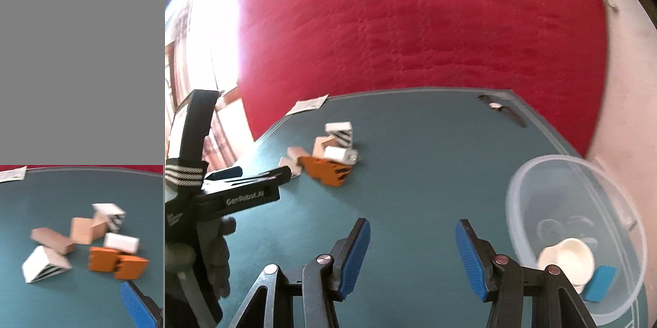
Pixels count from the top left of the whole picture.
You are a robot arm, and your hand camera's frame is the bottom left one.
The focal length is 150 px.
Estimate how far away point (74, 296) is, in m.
0.162
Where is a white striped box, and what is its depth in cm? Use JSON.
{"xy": [44, 267], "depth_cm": 16.5}
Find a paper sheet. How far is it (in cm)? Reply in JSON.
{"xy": [5, 177], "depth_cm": 43.2}
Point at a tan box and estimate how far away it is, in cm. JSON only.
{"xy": [87, 231], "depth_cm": 21.5}
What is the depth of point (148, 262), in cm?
18.6
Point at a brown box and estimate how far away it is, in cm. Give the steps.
Pixel: (53, 241)
Edge pixels: (32, 229), (73, 250)
Size in pixels = √((73 − 32)² + (250 − 229)²) = 46 px
Actual size ≈ 6.8 cm
Depth = focal length × actual size / size in pixels = 150 × 6.8 / 46 = 22.2 cm
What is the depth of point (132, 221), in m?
0.255
